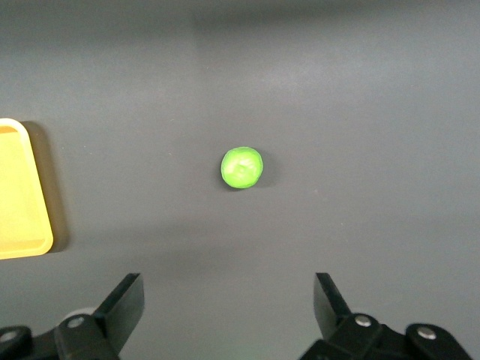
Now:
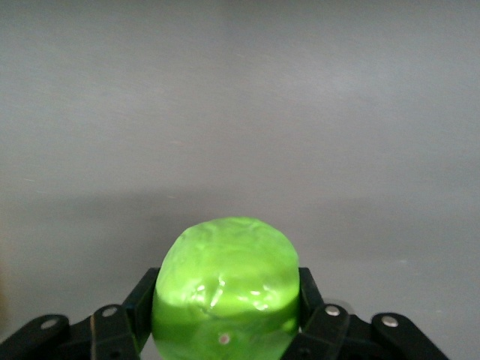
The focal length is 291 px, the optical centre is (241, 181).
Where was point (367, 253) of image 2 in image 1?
[293, 188]
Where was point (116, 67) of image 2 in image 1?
[138, 80]
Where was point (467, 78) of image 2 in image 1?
[342, 79]
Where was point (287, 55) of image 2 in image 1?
[236, 69]
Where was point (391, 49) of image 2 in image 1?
[296, 64]
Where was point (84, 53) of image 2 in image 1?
[119, 73]
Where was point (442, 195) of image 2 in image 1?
[336, 149]
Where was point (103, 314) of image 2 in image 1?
on the gripper
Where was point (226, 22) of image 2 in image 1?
[200, 52]
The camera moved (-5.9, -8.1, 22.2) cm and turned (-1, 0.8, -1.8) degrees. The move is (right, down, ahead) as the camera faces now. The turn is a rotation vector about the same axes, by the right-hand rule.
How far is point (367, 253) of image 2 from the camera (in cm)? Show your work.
Same point in image 1: (293, 188)
Lens distortion: small
Corrected for the turn = (293, 188) rotated by (1, -0.8, 1.8) degrees = (289, 184)
Parallax in x = 289 − 367 = -78 px
Pixels from centre = 289 − 241 = 48 px
Depth = (focal length × move right − pixels from centre × move ahead) / parallax = (291 × (-5.9) − 48 × 22.2) / (-78) = (-1716.9 − 1065.6) / (-78) = -2782.5 / (-78) = 35.7 cm
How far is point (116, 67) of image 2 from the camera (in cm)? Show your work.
Same point in image 1: (138, 80)
Lens distortion: small
Corrected for the turn = (138, 80) rotated by (1, -0.8, 1.8) degrees = (136, 70)
Parallax in x = 136 − 116 = 20 px
Pixels from centre = 136 − 241 = -105 px
Depth = (focal length × move right − pixels from centre × move ahead) / parallax = (291 × (-5.9) − (-105) × 22.2) / 20 = (-1716.9 − (-2331)) / 20 = 614.1 / 20 = 30.7 cm
